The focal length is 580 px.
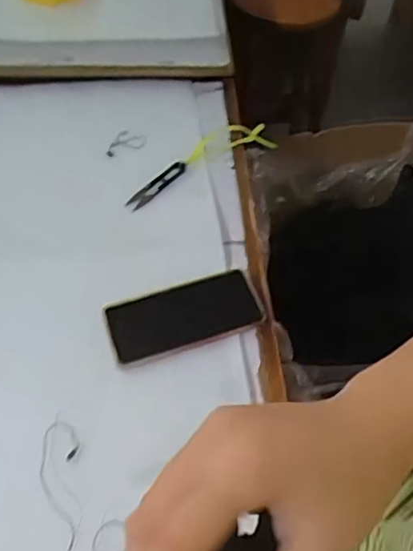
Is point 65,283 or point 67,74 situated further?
point 67,74

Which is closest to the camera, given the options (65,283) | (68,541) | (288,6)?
(68,541)

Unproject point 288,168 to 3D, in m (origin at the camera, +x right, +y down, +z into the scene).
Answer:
(0.167, -0.217, 1.166)

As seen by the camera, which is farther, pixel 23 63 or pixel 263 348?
pixel 23 63

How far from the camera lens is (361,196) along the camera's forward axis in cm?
124.1

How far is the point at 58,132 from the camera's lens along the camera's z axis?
83.1cm

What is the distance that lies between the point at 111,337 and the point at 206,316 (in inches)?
4.00

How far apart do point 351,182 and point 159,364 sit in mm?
761

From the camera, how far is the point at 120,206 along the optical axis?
30.09 inches

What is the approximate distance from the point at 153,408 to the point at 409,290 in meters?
0.74

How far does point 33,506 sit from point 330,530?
15.34 inches

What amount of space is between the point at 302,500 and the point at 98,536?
1.153 feet

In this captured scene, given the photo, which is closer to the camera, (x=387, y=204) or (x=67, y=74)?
(x=67, y=74)

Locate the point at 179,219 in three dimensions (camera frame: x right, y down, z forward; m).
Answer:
(-0.034, -0.072, 0.747)

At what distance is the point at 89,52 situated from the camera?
2.795 feet

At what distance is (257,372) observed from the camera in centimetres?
61.6

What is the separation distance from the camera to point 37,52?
0.85 metres

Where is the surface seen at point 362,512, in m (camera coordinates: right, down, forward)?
(0.063, 0.095, 0.239)

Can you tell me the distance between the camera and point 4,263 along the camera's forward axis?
2.428ft

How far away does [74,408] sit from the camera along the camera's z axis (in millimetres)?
587

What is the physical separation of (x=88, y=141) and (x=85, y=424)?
1.385ft

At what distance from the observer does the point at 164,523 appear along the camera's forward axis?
8.57 inches

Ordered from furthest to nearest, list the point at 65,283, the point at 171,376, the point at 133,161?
the point at 133,161 → the point at 65,283 → the point at 171,376
